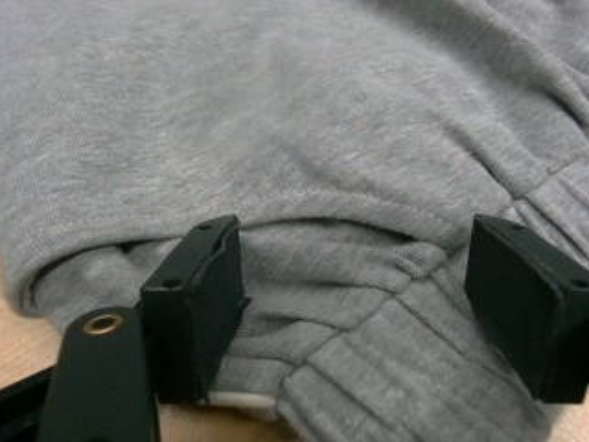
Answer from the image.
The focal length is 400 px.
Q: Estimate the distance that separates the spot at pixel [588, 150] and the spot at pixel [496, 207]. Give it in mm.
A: 47 mm
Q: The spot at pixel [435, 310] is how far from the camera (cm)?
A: 9.1 cm
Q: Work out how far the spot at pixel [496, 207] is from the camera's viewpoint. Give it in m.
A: 0.106 m
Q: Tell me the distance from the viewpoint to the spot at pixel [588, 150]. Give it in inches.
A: 4.8 in
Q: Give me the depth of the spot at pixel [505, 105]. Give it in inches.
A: 5.4 in
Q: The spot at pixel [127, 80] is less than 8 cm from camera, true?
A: no
